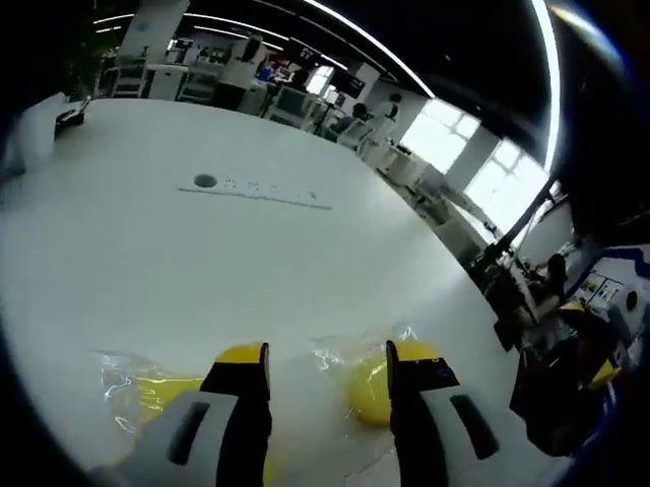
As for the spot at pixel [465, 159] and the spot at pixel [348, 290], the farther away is the spot at pixel [465, 159].
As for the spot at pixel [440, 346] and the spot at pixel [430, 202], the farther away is the spot at pixel [430, 202].
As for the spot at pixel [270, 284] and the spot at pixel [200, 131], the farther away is the spot at pixel [200, 131].
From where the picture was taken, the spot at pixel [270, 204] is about 337 mm away.
